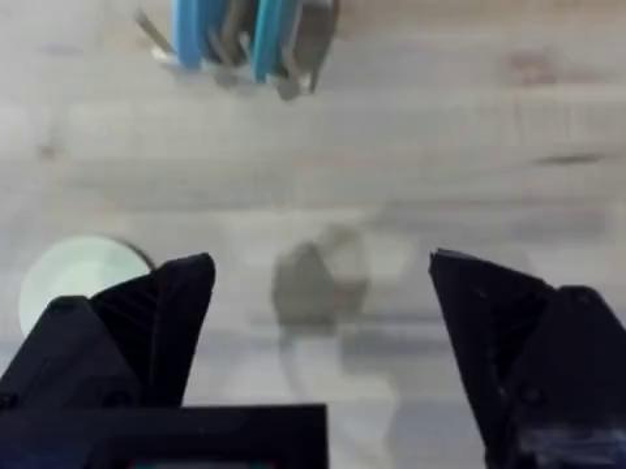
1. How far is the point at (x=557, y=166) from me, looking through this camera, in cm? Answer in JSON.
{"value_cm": 35.0}
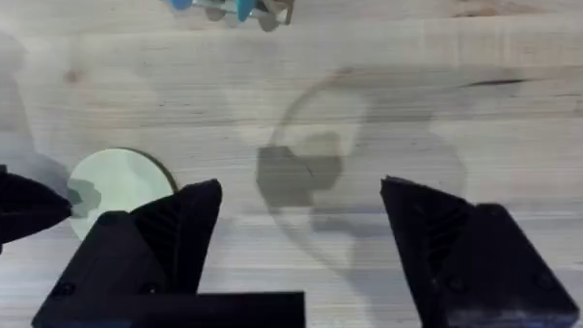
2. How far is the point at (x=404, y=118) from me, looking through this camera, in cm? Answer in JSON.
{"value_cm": 32.8}
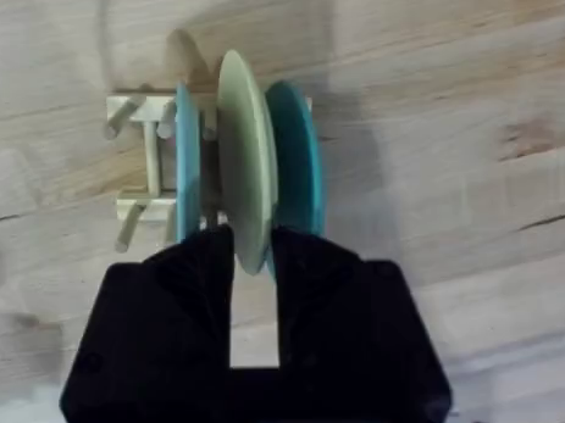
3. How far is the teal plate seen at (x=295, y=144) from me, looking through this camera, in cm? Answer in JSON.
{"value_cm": 20.8}
